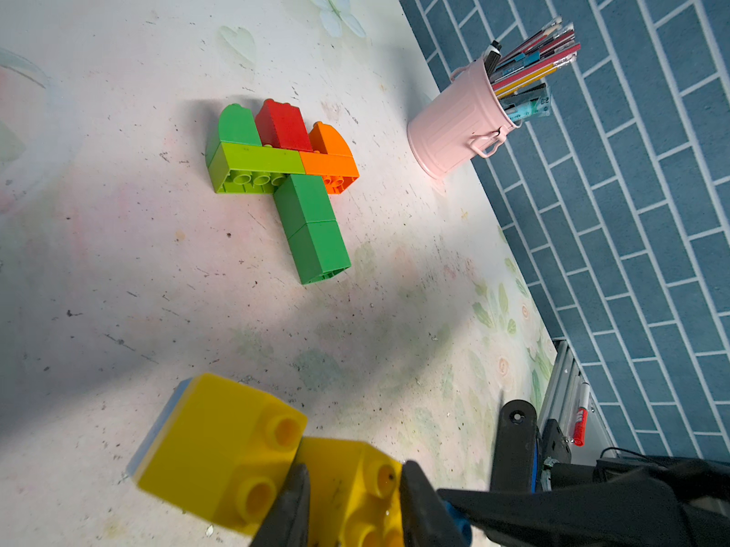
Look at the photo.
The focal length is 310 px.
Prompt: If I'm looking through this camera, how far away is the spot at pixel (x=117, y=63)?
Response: Around 0.213 meters.

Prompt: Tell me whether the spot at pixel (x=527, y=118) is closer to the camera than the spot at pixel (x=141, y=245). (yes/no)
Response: no

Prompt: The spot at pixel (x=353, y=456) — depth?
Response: I'd estimate 0.081 meters.

